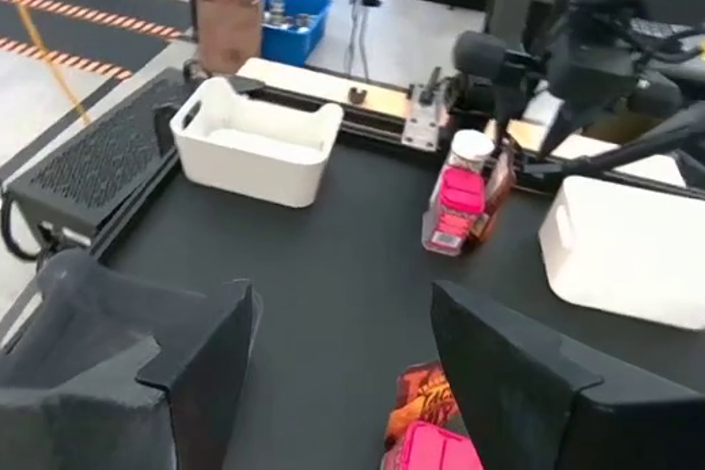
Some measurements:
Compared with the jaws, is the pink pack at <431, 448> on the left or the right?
Right.

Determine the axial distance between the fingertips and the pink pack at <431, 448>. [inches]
~5.5 inches.

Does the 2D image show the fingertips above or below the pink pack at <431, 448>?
Above.

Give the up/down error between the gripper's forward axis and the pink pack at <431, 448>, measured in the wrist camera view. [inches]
Down by 7.6 inches.

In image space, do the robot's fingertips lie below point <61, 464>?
No.

